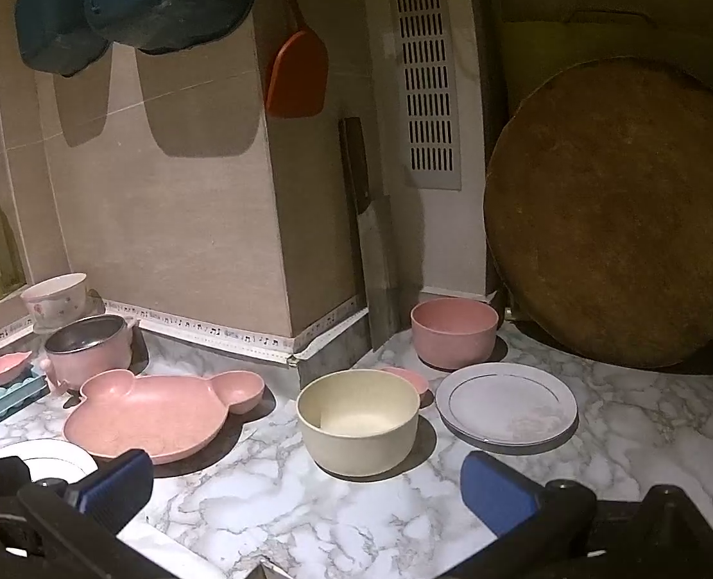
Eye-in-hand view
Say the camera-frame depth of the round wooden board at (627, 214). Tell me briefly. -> 48.6 cm or so.
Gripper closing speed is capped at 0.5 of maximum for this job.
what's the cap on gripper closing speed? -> 0.5 of maximum
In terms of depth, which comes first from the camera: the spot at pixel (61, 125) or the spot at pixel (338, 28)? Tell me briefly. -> The spot at pixel (338, 28), I think.
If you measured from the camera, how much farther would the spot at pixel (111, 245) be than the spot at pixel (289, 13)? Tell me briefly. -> That's about 20.4 cm.
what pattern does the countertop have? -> grey and white marbling
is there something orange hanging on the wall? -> Yes, an orange spatula-like utensil is hanging there.
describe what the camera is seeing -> A marbled kitchen counter with bowls and plates in pink, cream and white, a big round brown board on the right, and gripper fingers at the bottom edge.
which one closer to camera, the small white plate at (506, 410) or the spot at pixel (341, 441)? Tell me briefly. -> The nearer one is the spot at pixel (341, 441).
